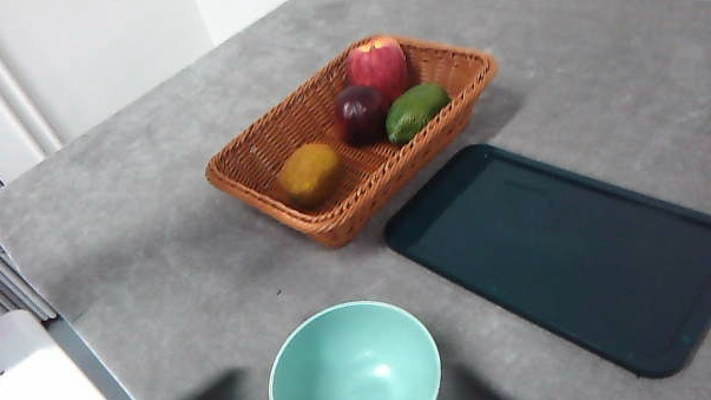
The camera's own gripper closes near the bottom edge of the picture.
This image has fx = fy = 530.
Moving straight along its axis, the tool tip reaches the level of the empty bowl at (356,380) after 24.5 cm.
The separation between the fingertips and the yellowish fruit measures 40.6 cm.
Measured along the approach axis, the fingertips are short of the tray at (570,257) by 30.9 cm.
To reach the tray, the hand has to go right.
